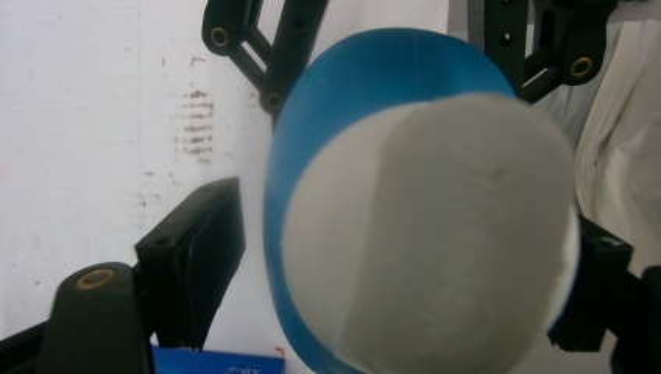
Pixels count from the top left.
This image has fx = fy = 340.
closer to viewer the point at (x=237, y=84) vs the point at (x=574, y=75): the point at (x=574, y=75)
dist the point at (x=574, y=75) to the point at (x=237, y=84): 29.7 cm
the point at (x=72, y=292) depth: 6.2 cm
range to the point at (x=588, y=338): 7.3 cm
Euclidean distance the point at (x=88, y=234) to the point at (x=72, y=292): 35.7 cm
the point at (x=144, y=271) to the point at (x=253, y=142) straight line: 27.8 cm
distance from camera to the point at (x=253, y=142): 33.6 cm
the point at (x=144, y=271) range from camera: 6.8 cm
